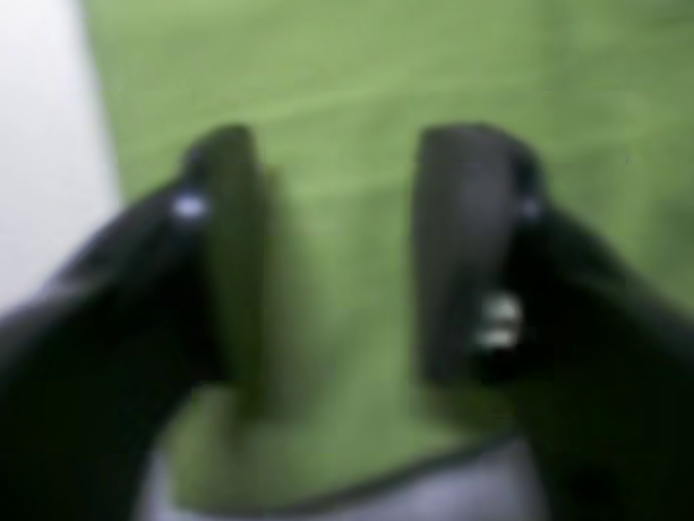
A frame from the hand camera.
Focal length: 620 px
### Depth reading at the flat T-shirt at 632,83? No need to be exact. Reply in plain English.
15 cm from the camera.

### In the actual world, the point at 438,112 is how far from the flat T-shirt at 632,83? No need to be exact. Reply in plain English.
About 5 cm, straight-line.

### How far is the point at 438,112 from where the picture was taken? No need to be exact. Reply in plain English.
Close to 14 cm.

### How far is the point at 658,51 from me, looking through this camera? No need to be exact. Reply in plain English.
Close to 15 cm.

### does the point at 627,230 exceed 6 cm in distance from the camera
yes

